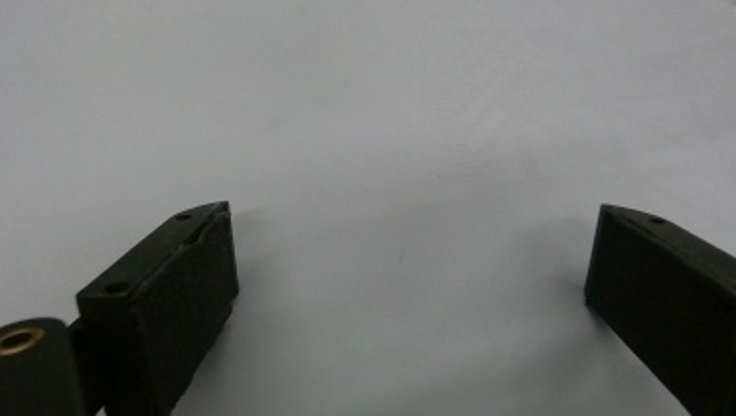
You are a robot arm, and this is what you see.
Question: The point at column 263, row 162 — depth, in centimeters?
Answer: 12.5 centimeters

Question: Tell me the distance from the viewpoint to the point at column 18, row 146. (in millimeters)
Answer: 129 millimeters

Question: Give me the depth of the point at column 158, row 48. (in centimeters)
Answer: 14.7 centimeters

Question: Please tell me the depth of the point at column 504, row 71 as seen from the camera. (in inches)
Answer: 5.4 inches

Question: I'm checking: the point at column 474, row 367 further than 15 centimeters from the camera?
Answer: No

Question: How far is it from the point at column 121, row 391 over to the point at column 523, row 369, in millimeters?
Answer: 81 millimeters

